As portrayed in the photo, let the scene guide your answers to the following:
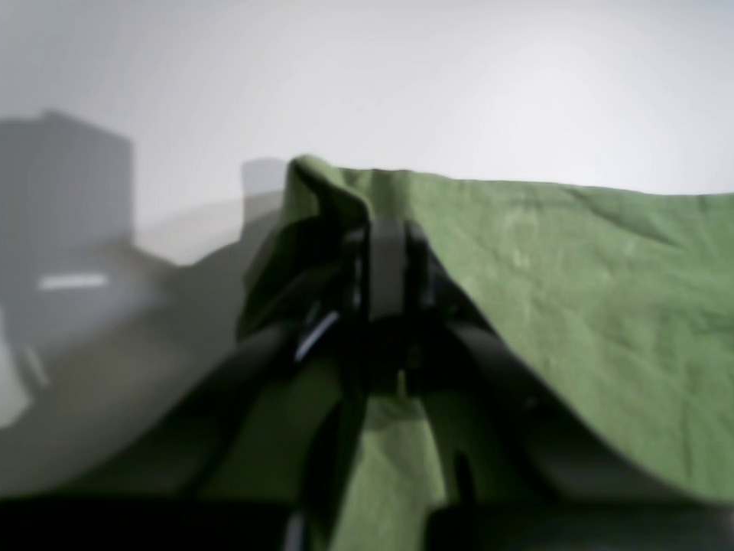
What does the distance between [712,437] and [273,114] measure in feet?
0.702

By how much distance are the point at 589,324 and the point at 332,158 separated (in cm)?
11.5

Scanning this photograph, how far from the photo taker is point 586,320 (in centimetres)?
15.8

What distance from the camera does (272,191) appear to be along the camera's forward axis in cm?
13.0

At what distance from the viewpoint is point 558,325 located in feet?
0.505

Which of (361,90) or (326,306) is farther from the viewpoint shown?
(361,90)

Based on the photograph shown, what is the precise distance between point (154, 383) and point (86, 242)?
0.042 meters

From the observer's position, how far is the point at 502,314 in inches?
5.83

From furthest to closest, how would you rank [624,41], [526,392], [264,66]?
[624,41] → [264,66] → [526,392]

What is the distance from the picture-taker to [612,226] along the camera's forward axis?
0.555 feet

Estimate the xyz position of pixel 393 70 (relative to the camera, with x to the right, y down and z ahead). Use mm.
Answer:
(10, -74, 151)

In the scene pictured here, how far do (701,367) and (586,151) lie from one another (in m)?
0.105

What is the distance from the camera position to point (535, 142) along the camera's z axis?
0.167m

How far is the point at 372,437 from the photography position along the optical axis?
0.127 metres

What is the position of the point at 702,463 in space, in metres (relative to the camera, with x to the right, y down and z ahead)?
(0.138, 0.077, 0.163)

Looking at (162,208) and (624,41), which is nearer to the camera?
(162,208)

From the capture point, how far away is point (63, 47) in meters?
0.119

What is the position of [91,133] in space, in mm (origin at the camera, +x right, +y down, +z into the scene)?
(-76, -39, 118)

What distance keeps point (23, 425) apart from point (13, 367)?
14mm

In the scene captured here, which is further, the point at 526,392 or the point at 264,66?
the point at 264,66

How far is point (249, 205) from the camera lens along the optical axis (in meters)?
0.128

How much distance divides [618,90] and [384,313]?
17.3cm

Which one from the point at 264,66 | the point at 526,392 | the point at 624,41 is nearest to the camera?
the point at 526,392
